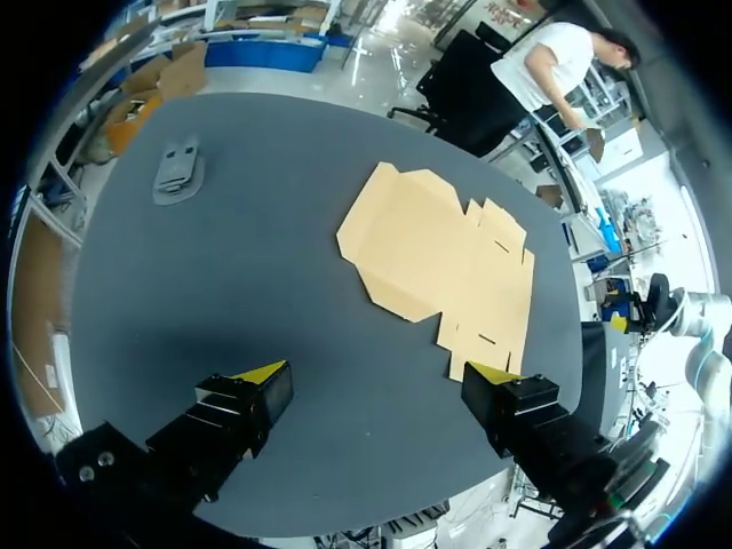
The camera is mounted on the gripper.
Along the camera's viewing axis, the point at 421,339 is 12.4in out.
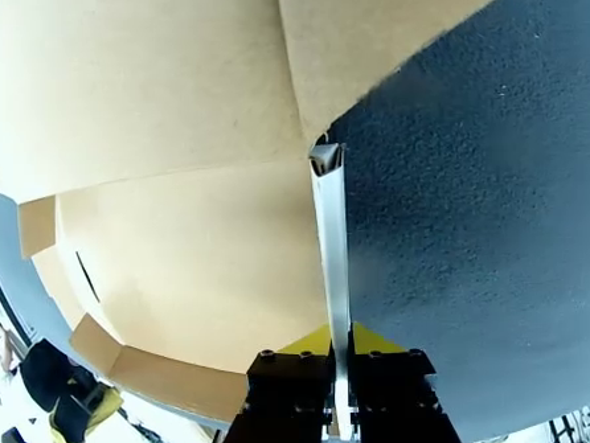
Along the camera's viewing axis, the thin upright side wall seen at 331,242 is 2.7in out.
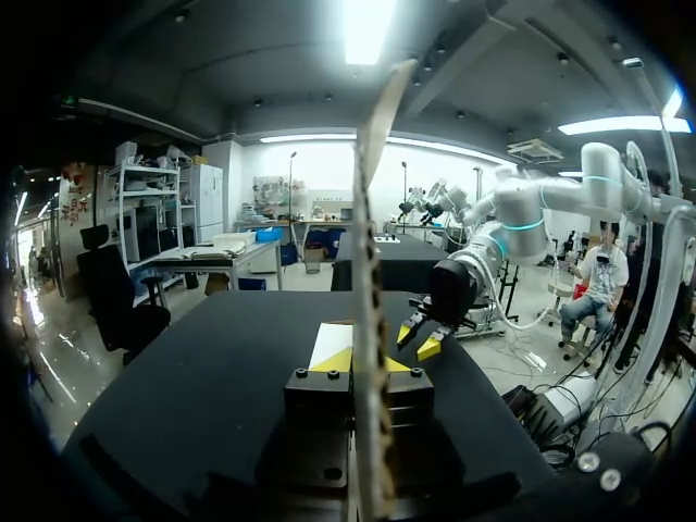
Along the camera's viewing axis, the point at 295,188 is 174.5in out.
